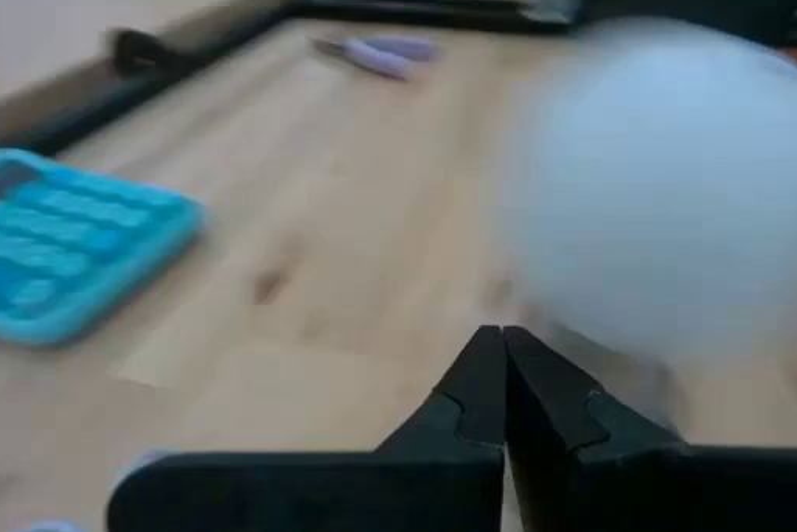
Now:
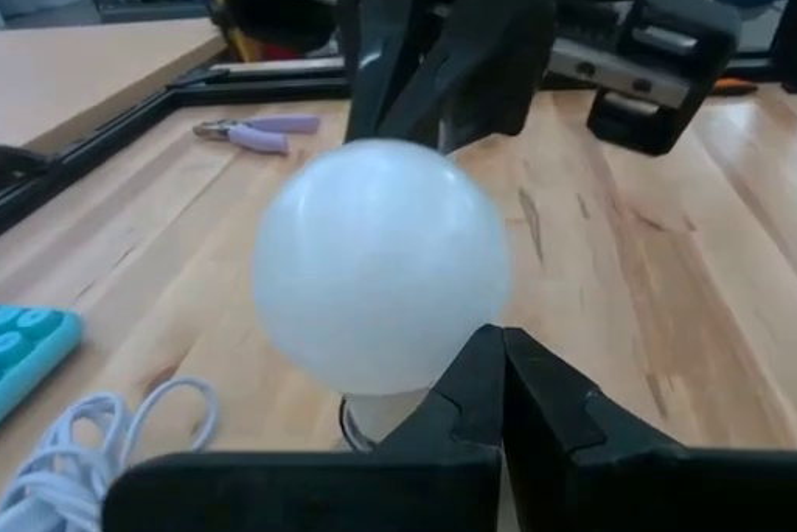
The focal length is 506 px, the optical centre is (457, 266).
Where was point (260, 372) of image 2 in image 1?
[373, 291]
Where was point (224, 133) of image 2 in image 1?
[340, 47]
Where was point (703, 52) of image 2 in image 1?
moved
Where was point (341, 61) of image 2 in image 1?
out of view
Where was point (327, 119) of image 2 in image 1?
[445, 48]
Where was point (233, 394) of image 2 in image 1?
[346, 308]
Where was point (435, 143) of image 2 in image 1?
moved
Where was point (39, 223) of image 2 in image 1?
[161, 111]
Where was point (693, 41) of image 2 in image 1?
moved
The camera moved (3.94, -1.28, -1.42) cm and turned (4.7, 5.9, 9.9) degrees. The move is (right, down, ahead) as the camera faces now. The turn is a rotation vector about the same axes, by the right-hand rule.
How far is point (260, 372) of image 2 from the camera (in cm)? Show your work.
Same point in image 1: (373, 291)
Lens distortion: small
Without the rotation = (373, 291) rotated by (-4.7, -5.9, -9.9) degrees = (327, 353)
Disparity in x = 327 - 260 = 67 px
Pixels from centre = 327 - 457 = -130 px
Depth = (focal length × move right - pixels from centre × move ahead) / disparity = (506 × 3.94 - (-130) × (-1.42)) / 67 = (1993.64 - 184.6) / 67 = 1809.04 / 67 = 27.0 cm
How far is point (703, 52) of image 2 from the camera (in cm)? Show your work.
Same point in image 1: it moved, so can't triangulate
Depth by eye ≈ 16.0 cm
